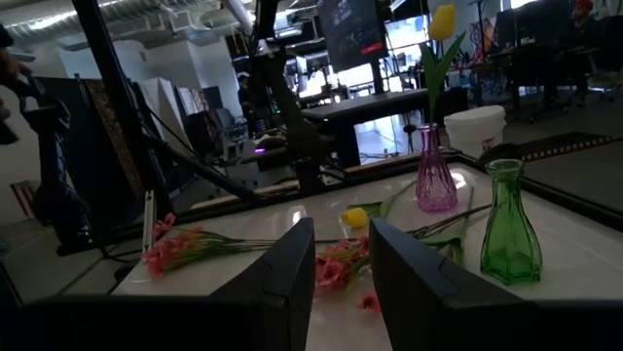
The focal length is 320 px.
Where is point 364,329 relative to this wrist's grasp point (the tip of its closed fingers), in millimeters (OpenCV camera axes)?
(44, 138, 219)

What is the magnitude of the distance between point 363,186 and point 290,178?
238 mm

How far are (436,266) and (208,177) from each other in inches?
29.72

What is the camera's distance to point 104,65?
0.668 meters

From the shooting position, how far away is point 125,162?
3.464 meters

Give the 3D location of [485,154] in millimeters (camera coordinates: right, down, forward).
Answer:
(369, -50, 673)

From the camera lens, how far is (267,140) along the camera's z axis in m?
1.252

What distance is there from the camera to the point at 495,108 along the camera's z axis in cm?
266.1

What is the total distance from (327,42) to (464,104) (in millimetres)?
3375

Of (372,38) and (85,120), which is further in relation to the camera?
(85,120)

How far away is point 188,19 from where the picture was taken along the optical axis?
4867mm

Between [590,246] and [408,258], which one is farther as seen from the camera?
[590,246]

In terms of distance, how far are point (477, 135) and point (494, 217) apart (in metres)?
2.478

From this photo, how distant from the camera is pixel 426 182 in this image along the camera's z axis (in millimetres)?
541

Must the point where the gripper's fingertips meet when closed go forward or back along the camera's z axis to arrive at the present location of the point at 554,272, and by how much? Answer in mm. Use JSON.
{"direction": "forward", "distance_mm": 235}

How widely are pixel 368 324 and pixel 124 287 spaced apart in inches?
16.55

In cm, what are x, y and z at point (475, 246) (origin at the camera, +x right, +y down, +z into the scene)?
(21.9, 9.1, 42.3)

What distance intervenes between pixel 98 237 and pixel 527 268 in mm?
879

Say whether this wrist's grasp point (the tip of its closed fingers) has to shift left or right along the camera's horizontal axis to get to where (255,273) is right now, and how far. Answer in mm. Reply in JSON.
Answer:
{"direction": "left", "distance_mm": 23}

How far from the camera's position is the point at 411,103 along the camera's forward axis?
3.938 ft

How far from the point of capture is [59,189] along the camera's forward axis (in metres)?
0.686

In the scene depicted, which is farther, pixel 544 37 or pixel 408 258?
pixel 544 37

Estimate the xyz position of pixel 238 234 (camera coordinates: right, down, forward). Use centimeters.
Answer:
(-14.8, 11.4, 63.9)

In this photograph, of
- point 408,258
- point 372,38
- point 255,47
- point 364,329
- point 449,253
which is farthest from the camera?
point 372,38

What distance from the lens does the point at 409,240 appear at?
3.43 inches

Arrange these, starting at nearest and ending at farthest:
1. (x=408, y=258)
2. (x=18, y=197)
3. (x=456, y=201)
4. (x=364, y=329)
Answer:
(x=408, y=258), (x=364, y=329), (x=456, y=201), (x=18, y=197)

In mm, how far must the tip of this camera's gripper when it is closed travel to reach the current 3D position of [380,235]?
19
